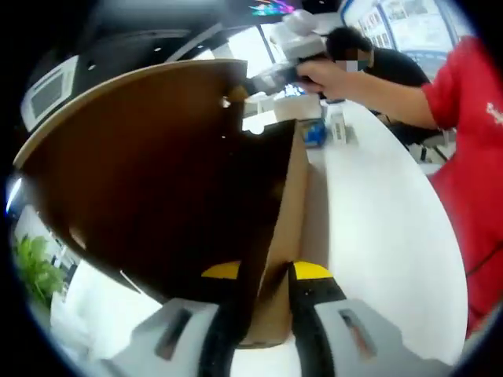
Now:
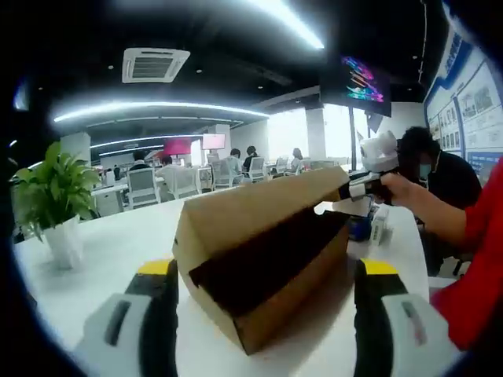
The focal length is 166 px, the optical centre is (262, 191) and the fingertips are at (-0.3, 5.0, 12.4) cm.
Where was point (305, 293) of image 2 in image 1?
[299, 230]
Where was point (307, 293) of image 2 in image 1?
[301, 228]
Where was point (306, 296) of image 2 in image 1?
[301, 232]
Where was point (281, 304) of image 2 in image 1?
[283, 260]
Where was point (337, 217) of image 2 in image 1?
[284, 127]
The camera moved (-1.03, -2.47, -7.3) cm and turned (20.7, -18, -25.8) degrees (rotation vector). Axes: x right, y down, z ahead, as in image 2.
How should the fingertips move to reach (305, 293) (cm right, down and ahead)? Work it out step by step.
In image 1: (299, 230)
Lens distortion: too large to triangulate
Estimated depth ≈ 20.4 cm
Right of the camera ≈ 6.3 cm
Down from the camera ≈ 14.9 cm
From the fingertips = (right, down, depth) − fingertips = (6.3, 14.9, 20.4) − (-0.3, 5.0, 12.4) = (6.6, 9.9, 8.0) cm
Between the fingers? no
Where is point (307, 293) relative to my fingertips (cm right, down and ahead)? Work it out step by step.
In image 1: (301, 228)
Lens distortion: too large to triangulate
Estimated depth ≈ 21.1 cm
Right of the camera ≈ 6.9 cm
Down from the camera ≈ 15.5 cm
From the fingertips = (right, down, depth) − fingertips = (6.9, 15.5, 21.1) − (-0.3, 5.0, 12.4) = (7.2, 10.5, 8.7) cm
Between the fingers? no
